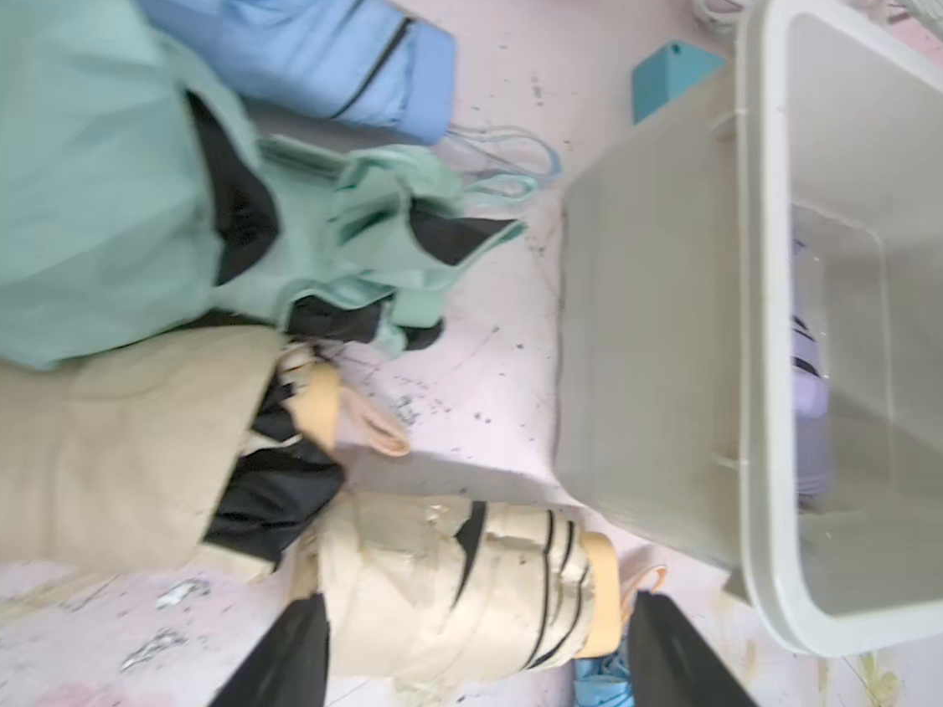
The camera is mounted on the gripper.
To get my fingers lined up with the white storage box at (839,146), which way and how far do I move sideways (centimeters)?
right by 18.6 cm
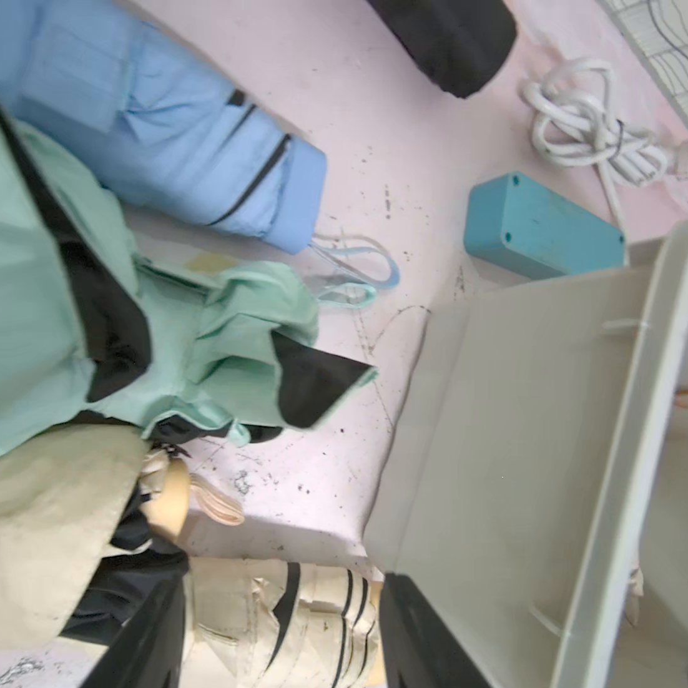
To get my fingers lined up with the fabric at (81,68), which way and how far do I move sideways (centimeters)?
left by 7.1 cm
